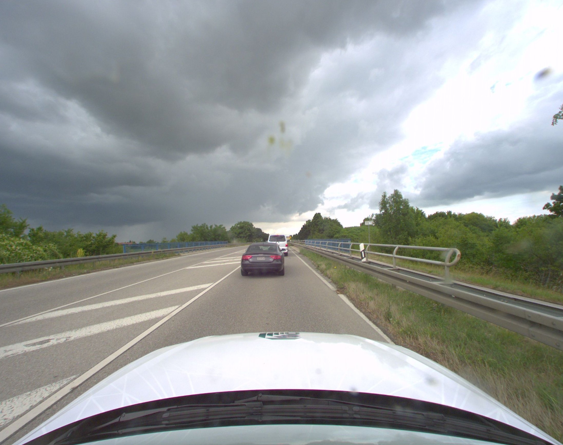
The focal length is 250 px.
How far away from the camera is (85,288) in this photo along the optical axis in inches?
312

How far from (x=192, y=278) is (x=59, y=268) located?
8.43 meters

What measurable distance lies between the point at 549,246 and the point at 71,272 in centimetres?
1774

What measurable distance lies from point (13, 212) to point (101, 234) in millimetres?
5185

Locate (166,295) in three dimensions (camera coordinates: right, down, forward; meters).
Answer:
(-3.19, 2.00, 6.73)

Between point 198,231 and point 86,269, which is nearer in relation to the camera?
point 86,269

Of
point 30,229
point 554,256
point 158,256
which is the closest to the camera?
point 554,256

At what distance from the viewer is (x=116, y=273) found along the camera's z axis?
11839 millimetres

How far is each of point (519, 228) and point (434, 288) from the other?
717 centimetres

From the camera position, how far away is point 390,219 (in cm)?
1849

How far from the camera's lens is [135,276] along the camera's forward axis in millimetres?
10613

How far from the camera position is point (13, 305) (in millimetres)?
5879

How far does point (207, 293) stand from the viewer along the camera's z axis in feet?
22.9

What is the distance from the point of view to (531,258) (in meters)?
8.94

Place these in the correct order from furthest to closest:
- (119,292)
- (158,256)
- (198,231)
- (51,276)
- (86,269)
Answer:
1. (198,231)
2. (158,256)
3. (86,269)
4. (51,276)
5. (119,292)

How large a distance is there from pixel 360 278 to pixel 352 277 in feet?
1.11

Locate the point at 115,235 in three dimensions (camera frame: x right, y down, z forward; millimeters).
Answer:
(-13165, 1008, 19401)

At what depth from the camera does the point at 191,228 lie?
49.7 m

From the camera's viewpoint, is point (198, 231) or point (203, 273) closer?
point (203, 273)

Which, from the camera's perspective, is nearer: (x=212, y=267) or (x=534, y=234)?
(x=534, y=234)

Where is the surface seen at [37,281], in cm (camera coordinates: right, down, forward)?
(-932, 221, 919)

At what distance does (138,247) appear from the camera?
19.4m

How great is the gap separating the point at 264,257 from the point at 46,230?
16367 millimetres
